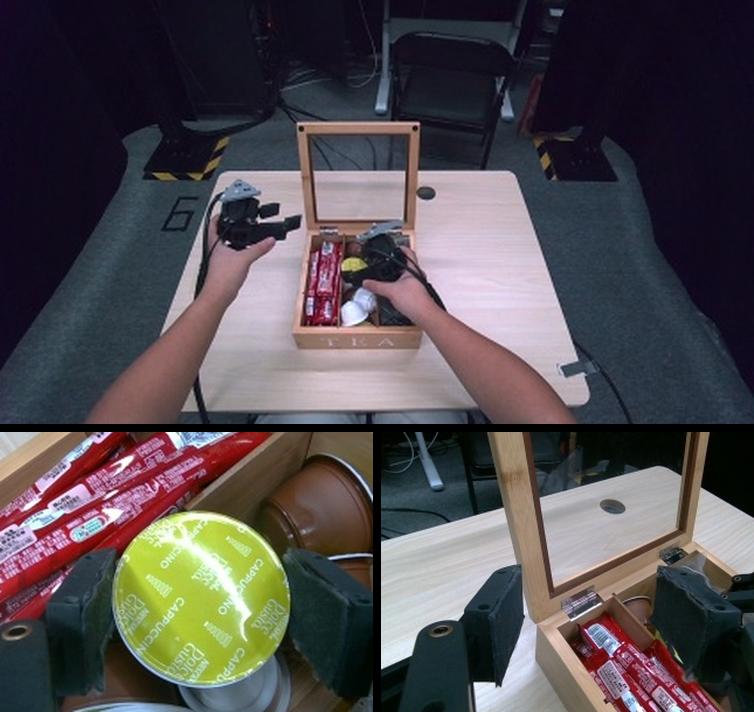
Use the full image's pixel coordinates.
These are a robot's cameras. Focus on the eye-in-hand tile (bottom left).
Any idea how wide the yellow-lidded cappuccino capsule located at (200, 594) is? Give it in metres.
About 0.045m.
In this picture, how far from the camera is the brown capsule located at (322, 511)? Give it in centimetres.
About 12.2cm.
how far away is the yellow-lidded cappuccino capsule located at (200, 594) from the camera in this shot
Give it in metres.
About 0.079m.
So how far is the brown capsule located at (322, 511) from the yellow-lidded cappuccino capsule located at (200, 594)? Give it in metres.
About 0.071m.
